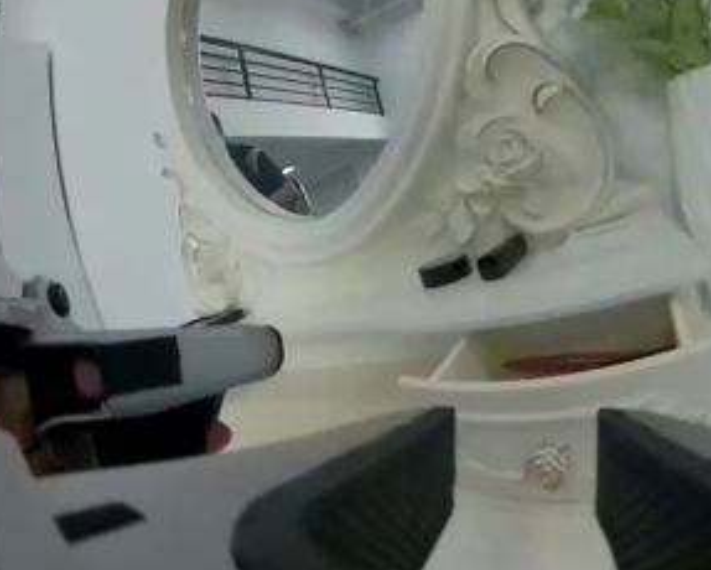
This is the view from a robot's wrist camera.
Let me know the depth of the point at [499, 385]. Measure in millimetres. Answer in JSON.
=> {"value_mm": 168}
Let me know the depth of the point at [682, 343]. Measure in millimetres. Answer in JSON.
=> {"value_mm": 126}
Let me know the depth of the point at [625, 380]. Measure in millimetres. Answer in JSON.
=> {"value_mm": 127}
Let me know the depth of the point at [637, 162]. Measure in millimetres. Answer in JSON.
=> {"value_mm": 247}
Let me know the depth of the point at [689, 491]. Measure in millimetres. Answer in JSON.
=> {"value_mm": 51}
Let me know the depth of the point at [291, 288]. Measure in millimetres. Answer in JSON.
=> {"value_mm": 535}
